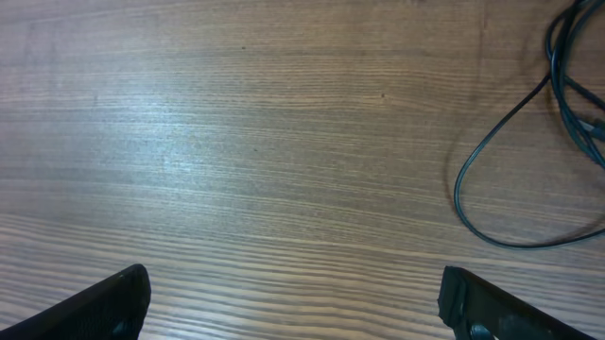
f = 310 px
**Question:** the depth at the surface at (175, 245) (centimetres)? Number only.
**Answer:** 29.4

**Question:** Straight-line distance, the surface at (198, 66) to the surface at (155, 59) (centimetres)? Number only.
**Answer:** 5.1

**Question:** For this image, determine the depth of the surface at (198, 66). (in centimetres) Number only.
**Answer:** 30.7

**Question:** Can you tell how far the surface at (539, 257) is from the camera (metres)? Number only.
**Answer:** 0.235

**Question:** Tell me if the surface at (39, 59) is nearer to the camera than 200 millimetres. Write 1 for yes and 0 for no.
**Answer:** 0

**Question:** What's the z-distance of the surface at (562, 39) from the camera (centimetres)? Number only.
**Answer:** 24.6

